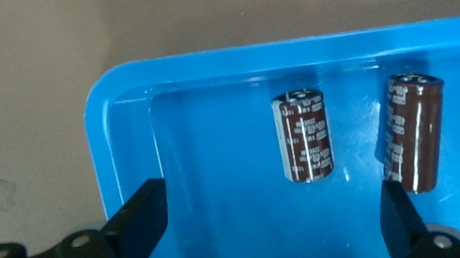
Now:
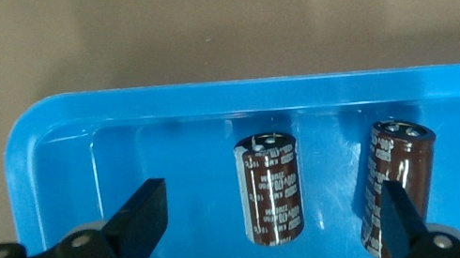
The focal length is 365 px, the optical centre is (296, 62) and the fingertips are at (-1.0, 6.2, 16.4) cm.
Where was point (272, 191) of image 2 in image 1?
[306, 135]
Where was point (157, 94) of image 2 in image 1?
[205, 56]
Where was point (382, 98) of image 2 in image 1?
[395, 50]
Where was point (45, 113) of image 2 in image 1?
[114, 81]
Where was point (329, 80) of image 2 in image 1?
[347, 37]
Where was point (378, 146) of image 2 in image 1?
[394, 93]
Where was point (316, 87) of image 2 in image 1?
[337, 45]
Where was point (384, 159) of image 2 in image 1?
[400, 103]
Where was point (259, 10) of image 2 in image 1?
out of view
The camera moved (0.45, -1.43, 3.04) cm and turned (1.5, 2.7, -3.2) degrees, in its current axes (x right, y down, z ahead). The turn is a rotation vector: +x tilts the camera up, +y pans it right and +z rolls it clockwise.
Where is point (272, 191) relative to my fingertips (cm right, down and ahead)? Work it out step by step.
In image 1: (306, 135)
Lens distortion: small
Corrected for the turn = (306, 135) rotated by (-1.5, -2.7, 3.2) degrees = (284, 145)
Parallax in y = 145 − 191 = -46 px
Pixels from centre = 145 − 62 = 83 px
Depth = (focal length × move down − pixels from centre × move ahead) ÷ parallax = (365 × (-1.43) − 83 × 3.04) ÷ (-46) = (-521.95 − 252.32) ÷ (-46) = -774.27 ÷ (-46) = 16.8 cm
Right of the camera = (x − centre x) × depth ÷ focal length = (272 − 296) × 16.8 ÷ 365 = -1.1 cm
Down from the camera = (y − centre y) × depth ÷ focal length = (191 − 62) × 16.8 ÷ 365 = 5.9 cm
From the fingertips = (right, down, depth) − fingertips = (-1.1, 5.9, 16.8) − (-1.0, 6.2, 16.4) = (-0.1, -0.3, 0.4) cm
If I closed now, would that point be between the fingertips? yes
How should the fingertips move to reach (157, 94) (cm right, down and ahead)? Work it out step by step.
In image 1: (205, 56)
Lens distortion: small
Corrected for the turn = (205, 56) rotated by (-1.5, -2.7, 3.2) degrees = (187, 60)
Parallax in y = 60 − 94 = -34 px
Pixels from centre = 60 − 62 = -2 px
Depth = (focal length × move down − pixels from centre × move ahead) ÷ parallax = (365 × (-1.43) − (-2) × 3.04) ÷ (-34) = (-521.95 − (-6.08)) ÷ (-34) = -515.87 ÷ (-34) = 15.2 cm
Right of the camera = (x − centre x) × depth ÷ focal length = (157 − 296) × 15.2 ÷ 365 = -5.8 cm
Down from the camera = (y − centre y) × depth ÷ focal length = (94 − 62) × 15.2 ÷ 365 = 1.3 cm
From the fingertips = (right, down, depth) − fingertips = (-5.8, 1.3, 15.2) − (-1.0, 6.2, 16.4) = (-4.8, -4.9, -1.2) cm
If I closed now, would that point be between the fingertips? no
